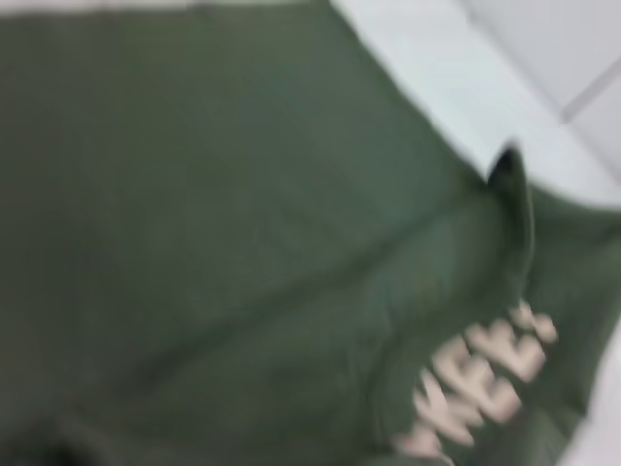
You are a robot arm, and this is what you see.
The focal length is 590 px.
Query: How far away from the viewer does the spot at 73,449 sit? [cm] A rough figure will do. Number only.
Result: 24
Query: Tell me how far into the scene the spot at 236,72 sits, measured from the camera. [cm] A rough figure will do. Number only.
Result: 44
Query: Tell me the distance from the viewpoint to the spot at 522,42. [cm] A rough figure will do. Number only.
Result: 82
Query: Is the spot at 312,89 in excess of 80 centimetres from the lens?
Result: no
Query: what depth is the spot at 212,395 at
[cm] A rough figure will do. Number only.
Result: 28
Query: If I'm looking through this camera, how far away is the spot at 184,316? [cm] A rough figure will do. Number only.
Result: 30
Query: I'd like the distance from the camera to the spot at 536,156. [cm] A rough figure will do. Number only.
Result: 67
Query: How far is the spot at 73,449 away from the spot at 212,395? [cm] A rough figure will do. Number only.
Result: 7
